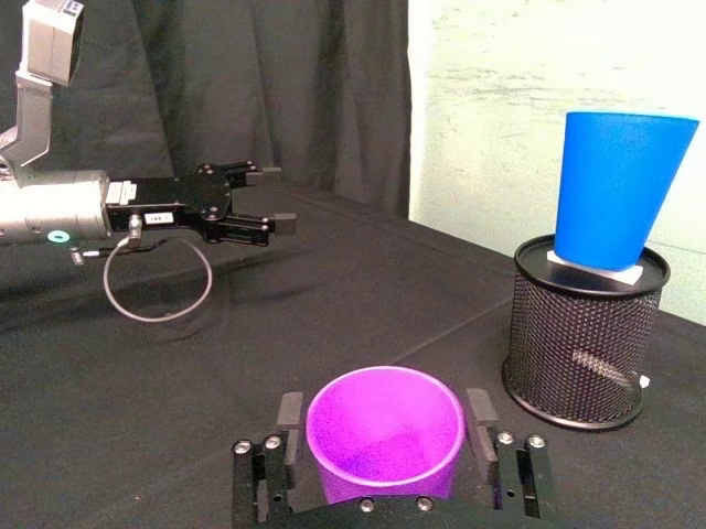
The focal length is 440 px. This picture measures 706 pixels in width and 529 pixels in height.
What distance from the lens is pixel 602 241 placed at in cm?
23.3

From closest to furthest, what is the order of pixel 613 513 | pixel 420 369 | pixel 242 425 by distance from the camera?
pixel 613 513 < pixel 242 425 < pixel 420 369

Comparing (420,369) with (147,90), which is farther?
(147,90)

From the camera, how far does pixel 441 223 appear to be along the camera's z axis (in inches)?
39.11

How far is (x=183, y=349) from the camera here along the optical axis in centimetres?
36.4

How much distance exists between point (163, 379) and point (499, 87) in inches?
28.80

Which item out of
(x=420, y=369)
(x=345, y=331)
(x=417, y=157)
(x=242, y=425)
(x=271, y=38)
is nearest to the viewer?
(x=242, y=425)

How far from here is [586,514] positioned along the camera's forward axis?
0.217 metres

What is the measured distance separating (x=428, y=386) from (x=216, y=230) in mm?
250

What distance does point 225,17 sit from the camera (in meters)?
0.727

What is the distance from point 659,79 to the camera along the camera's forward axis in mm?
582

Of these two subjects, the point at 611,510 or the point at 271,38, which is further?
the point at 271,38

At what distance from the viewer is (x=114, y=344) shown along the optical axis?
1.230 ft

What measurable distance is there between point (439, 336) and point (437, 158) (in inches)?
25.95

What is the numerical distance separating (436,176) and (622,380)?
0.762 metres

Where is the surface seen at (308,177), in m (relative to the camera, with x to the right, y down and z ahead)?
(-0.093, -0.185, 0.921)

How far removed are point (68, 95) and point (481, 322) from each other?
67.8 cm

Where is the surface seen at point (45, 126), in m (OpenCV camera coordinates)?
(-0.207, -0.094, 0.290)

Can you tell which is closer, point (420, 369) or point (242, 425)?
point (242, 425)

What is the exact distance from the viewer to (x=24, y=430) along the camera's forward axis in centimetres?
28.6

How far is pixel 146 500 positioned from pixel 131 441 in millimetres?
51

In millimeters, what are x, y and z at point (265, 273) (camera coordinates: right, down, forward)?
(-99, 10, 496)

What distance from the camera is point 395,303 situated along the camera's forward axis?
42.3 centimetres
